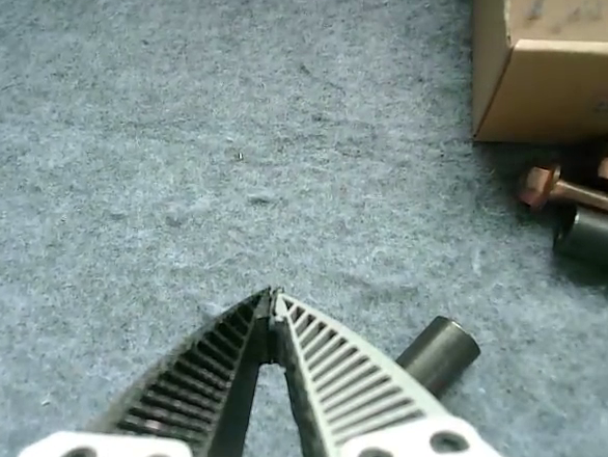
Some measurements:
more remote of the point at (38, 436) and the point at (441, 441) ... the point at (38, 436)
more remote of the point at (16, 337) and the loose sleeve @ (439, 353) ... the point at (16, 337)
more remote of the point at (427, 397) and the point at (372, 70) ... the point at (372, 70)
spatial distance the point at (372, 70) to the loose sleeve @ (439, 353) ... 5.1 inches
